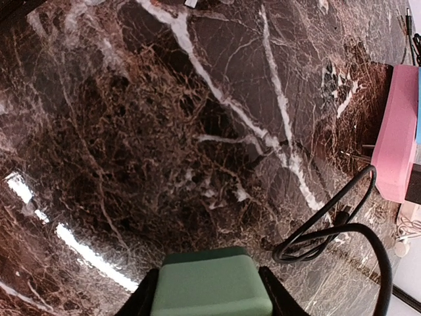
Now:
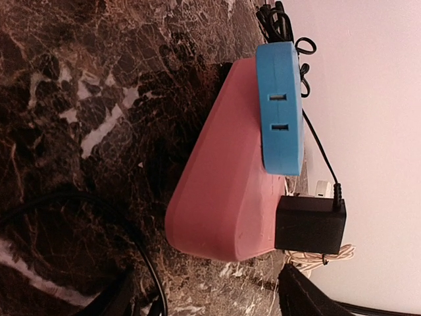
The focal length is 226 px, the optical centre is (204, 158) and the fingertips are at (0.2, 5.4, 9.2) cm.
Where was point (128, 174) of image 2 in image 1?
[350, 130]
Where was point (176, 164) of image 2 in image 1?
[367, 129]
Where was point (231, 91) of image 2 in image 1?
[397, 89]
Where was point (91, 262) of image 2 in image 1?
[326, 179]
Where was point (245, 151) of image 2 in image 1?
[410, 127]
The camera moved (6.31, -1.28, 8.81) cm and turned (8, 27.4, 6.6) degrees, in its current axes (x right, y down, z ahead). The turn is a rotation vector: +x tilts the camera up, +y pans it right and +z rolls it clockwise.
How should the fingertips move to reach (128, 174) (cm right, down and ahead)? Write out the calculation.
Same point in image 1: (350, 130)
Lens distortion: too large to triangulate
Estimated depth ~ 9.7 cm
Right of the camera = (x - centre x) * depth / focal length = (128 - 204) * 9.7 / 226 = -3.3 cm
Down from the camera = (y - centre y) * depth / focal length = (174 - 158) * 9.7 / 226 = 0.7 cm
From the fingertips = (right, down, depth) - fingertips = (-3.3, 0.7, 9.7) - (0.2, 5.4, 9.2) = (-3.5, -4.7, 0.5) cm
Would closing now pinch that exact spot? no
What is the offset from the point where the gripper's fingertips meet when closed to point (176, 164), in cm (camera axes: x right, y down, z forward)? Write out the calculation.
Same point in image 1: (367, 129)
Lens distortion: too large to triangulate
Estimated depth ~ 12.0 cm
Right of the camera = (x - centre x) * depth / focal length = (176 - 204) * 12.0 / 226 = -1.5 cm
Down from the camera = (y - centre y) * depth / focal length = (164 - 158) * 12.0 / 226 = 0.3 cm
From the fingertips = (right, down, depth) - fingertips = (-1.5, 0.3, 12.0) - (0.2, 5.4, 9.2) = (-1.7, -5.1, 2.8) cm
Would closing now pinch that exact spot? no
